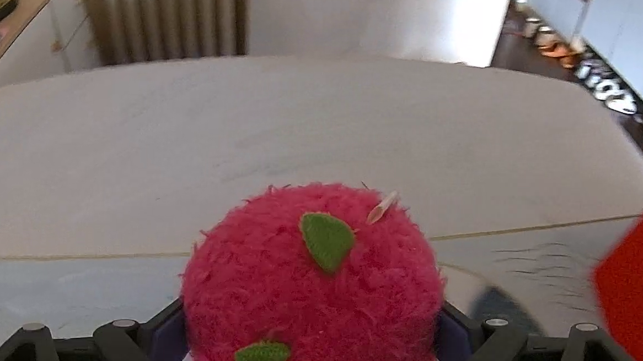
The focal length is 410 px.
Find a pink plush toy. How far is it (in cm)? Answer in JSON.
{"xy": [312, 295], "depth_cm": 10.8}
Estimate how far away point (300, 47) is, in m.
1.248
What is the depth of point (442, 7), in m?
1.180
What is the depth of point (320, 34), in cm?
122.0
